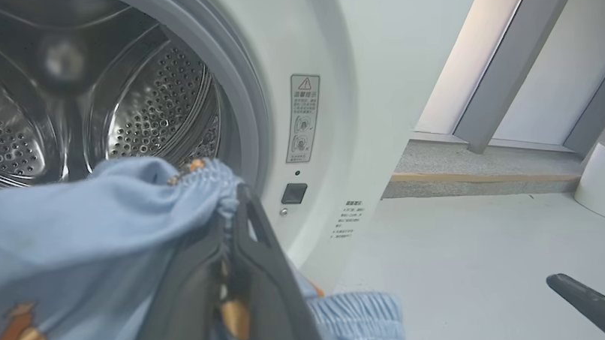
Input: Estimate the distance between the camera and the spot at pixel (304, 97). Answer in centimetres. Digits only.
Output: 29.5
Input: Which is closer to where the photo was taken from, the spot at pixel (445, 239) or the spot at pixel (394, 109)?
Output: spot at pixel (394, 109)
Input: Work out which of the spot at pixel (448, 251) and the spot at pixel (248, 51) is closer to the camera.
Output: spot at pixel (248, 51)
